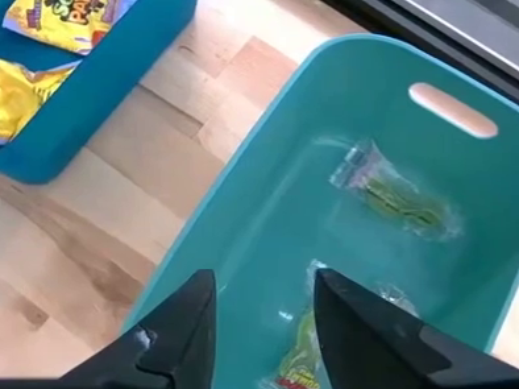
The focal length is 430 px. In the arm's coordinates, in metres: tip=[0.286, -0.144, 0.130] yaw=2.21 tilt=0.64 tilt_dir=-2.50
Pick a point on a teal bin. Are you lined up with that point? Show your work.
Teal bin: at (277, 220)
Spot straight below the gripper: (254, 320)
Gap right in the image ≈ 0.014 m
Gap up in the image ≈ 0.057 m
Image right, in the arm's axes = (cos(yaw), sin(yaw)) = (cos(2.21), sin(2.21)) = (-0.597, 0.803)
Image up, in the arm's axes = (-sin(yaw), cos(yaw)) = (-0.803, -0.597)
Move = gap right × image right + gap up × image up = 0.014 × (-0.597, 0.803) + 0.057 × (-0.803, -0.597) = (-0.054, -0.023) m
Target = tip + move = (0.286, -0.144) + (-0.054, -0.023) = (0.232, -0.167) m
Distance to move = √((-0.054)² + (-0.023)²) = 0.059 m
Lined up (within 0.02 m)? 0.059 ≥ 0.02, so no
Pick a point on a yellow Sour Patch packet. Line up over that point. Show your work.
Yellow Sour Patch packet: at (62, 15)
Spot straight below the gripper: (254, 320)
Gap right in the image ≈ -0.124 m
Gap up in the image ≈ 0.189 m
Image right, in the arm's axes = (cos(yaw), sin(yaw)) = (cos(2.21), sin(2.21)) = (-0.597, 0.803)
Image up, in the arm's axes = (-sin(yaw), cos(yaw)) = (-0.803, -0.597)
Move = gap right × image right + gap up × image up = -0.124 × (-0.597, 0.803) + 0.189 × (-0.803, -0.597) = (-0.078, -0.212) m
Target = tip + move = (0.286, -0.144) + (-0.078, -0.212) = (0.208, -0.356) m
Distance to move = √((-0.078)² + (-0.212)²) = 0.226 m
Lined up before moving (within 0.02 m)? 0.226 ≥ 0.02, so no
